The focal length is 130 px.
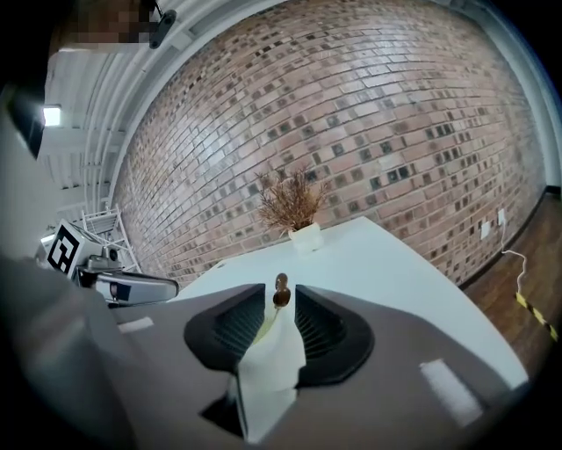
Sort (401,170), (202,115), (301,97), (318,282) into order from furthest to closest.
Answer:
(202,115)
(301,97)
(401,170)
(318,282)

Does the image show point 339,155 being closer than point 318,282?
No

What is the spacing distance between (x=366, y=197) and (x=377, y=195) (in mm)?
45

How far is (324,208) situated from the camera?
53.5 centimetres

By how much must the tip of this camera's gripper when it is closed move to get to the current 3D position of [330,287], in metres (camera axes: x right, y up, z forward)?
(0.096, -0.072, 0.114)

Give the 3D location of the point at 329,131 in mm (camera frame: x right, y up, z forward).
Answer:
(192, 353, 461)

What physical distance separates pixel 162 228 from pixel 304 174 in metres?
1.186

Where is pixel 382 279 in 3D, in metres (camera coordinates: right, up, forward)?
(0.167, -0.099, 0.179)

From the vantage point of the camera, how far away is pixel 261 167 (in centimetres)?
56.9

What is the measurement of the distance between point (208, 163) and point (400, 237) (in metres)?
1.008

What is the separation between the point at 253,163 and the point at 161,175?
0.824 m

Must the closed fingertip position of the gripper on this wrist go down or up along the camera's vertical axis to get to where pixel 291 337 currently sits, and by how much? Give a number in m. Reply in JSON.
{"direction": "down", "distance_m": 0.104}

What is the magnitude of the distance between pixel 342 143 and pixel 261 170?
0.358 m

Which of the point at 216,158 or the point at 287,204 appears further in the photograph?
the point at 216,158

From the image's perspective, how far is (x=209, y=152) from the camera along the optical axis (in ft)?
2.050

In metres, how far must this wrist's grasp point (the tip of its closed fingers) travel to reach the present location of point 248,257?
0.531

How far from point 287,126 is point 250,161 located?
8.85 inches

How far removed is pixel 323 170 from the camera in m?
0.503

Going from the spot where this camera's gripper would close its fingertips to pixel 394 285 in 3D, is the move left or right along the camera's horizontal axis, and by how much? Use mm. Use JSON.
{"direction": "right", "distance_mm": 178}

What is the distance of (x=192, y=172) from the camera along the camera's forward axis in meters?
0.684

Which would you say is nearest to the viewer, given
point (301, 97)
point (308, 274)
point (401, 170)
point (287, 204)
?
point (308, 274)

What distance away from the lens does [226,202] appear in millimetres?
658

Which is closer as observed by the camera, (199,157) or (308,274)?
(308,274)

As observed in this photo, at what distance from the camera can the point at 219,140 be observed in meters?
0.595

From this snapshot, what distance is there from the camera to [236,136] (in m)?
0.567

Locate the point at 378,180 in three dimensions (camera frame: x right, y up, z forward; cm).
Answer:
(38.5, 15.4, 44.9)

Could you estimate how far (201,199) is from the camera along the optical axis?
70.3 cm
